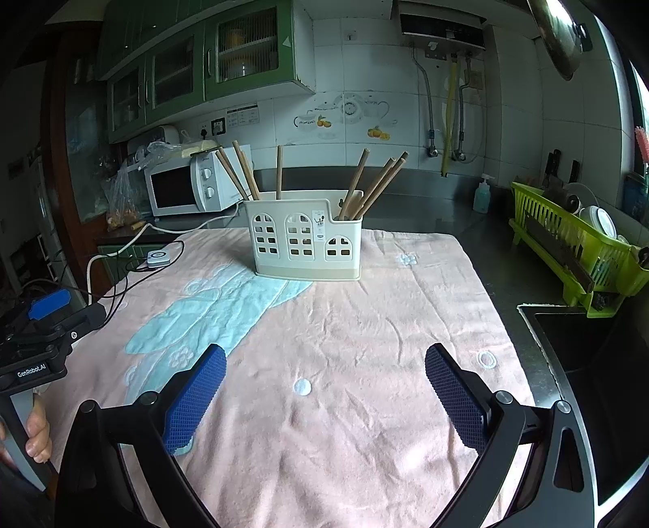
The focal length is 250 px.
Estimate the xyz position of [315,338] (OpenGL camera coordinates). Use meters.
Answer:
(-0.010, -0.081, -0.317)

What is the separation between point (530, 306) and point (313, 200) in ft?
1.464

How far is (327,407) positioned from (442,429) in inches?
4.72

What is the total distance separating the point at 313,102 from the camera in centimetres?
92.6

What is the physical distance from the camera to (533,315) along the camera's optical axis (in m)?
0.334

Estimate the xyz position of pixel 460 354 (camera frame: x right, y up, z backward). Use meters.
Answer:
(0.173, -0.098, -0.271)

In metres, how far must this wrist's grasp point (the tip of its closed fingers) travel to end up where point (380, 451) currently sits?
0.143

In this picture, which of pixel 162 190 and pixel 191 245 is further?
pixel 162 190

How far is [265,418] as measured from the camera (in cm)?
22.0

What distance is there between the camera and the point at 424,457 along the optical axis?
17.1 centimetres

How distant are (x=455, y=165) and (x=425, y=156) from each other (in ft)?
0.477

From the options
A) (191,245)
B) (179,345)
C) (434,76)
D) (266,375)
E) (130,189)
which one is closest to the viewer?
(266,375)

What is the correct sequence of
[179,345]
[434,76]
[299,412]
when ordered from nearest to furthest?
1. [299,412]
2. [179,345]
3. [434,76]

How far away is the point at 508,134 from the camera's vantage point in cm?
67.8

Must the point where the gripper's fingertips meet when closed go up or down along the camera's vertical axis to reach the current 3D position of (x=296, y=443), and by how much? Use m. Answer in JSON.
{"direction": "down", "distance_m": 0.119}

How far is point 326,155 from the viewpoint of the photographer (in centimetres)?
105.4

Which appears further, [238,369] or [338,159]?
[338,159]

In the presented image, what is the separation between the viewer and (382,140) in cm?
97.1

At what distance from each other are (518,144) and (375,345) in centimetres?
104.5

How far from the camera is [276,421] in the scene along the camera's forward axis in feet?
0.711

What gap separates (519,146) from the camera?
0.687m

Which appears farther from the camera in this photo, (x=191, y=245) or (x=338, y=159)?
(x=338, y=159)

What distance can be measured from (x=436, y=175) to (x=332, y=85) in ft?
2.041

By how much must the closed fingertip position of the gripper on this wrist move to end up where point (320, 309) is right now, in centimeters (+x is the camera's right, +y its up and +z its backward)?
(-0.6, -1.2, -23.8)

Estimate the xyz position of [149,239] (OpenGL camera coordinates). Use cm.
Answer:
(-68.9, 14.8, -80.6)

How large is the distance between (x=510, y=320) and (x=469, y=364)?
0.164 m

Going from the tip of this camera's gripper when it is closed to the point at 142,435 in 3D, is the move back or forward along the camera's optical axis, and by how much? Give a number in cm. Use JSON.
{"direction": "back", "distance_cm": 8.3}
